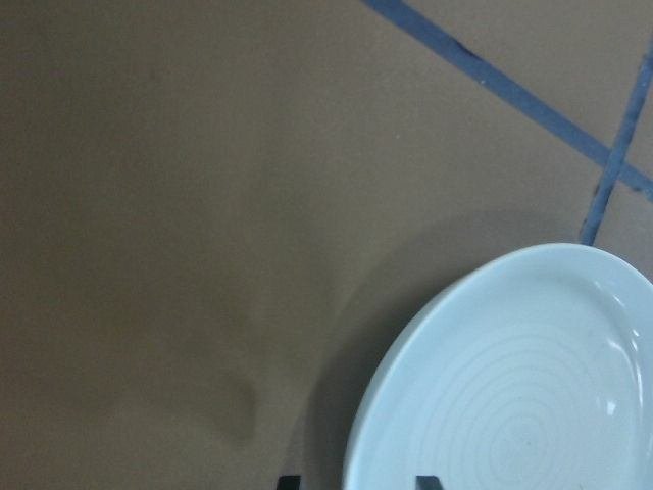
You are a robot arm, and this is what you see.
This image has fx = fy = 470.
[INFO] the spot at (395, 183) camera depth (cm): 20.1
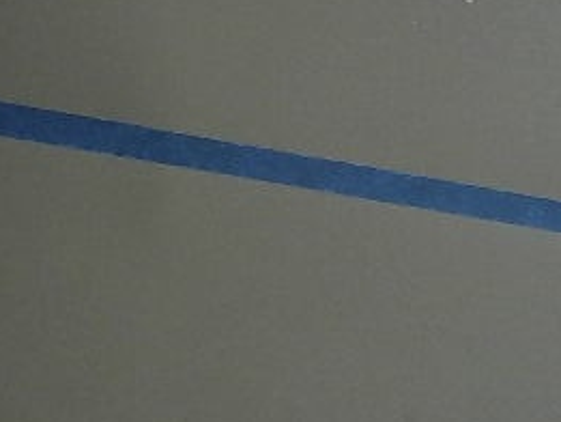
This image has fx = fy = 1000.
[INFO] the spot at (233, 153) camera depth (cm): 29.7
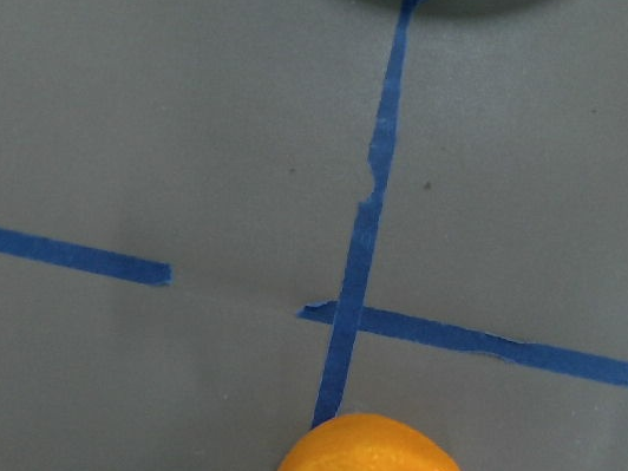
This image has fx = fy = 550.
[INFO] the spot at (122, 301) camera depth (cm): 21.9
